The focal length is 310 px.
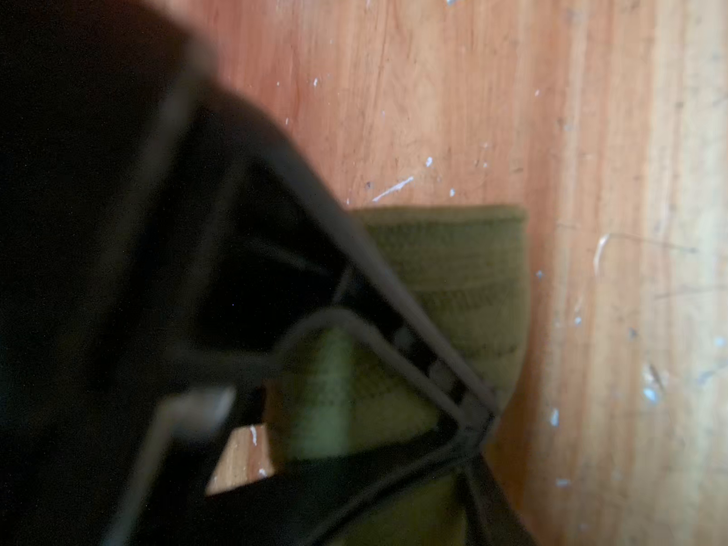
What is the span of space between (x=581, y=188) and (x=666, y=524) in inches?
2.93

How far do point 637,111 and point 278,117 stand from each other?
0.536 ft

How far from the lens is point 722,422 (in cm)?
5.9

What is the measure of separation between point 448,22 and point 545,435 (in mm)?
126

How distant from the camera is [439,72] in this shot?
0.342 ft

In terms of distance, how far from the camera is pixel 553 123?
80mm

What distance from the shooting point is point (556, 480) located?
8.0 centimetres

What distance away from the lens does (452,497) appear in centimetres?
7.3

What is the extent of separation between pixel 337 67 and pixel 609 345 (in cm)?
14.7

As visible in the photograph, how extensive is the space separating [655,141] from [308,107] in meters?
0.14

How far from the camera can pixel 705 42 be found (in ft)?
0.20

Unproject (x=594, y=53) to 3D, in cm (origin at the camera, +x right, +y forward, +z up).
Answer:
(6.0, 7.3, 5.3)

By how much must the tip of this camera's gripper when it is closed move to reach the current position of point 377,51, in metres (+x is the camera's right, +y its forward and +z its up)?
(0.000, 0.029, 0.134)

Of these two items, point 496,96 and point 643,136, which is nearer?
point 643,136

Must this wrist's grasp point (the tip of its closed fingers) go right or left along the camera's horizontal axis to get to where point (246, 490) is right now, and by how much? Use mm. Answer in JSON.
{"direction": "left", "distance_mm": 25}

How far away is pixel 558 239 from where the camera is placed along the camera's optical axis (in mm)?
79

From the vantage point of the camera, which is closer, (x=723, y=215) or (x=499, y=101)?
(x=723, y=215)

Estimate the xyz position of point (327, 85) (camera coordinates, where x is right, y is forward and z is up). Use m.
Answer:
(-0.017, 0.146, 0.084)

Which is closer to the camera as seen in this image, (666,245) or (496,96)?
(666,245)

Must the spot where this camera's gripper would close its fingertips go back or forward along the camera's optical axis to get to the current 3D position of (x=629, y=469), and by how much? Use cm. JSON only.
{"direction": "back", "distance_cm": 2.6}

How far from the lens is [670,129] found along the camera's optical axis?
2.50 inches

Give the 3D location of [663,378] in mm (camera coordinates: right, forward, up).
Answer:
(68, 65, -22)

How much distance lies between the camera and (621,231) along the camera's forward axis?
0.07m

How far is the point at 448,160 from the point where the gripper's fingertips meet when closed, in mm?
87
